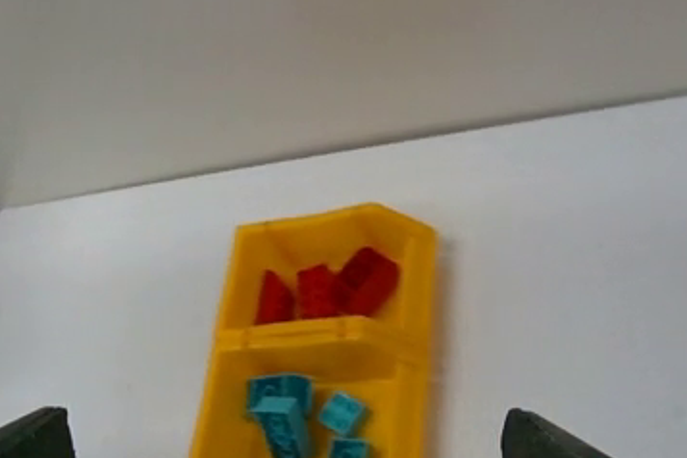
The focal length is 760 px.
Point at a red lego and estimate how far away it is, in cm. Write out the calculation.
Pixel: (370, 274)
Opposite edges: (342, 269), (385, 298)
Apparent size = √((385 - 342)² + (298 - 269)²) = 52 px
Real size ≈ 4.6 cm
Depth = focal length · real size / apparent size = 760 · 4.6 / 52 = 67.2 cm
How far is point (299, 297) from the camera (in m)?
0.712
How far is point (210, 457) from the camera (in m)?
0.617
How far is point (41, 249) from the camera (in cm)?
92.8
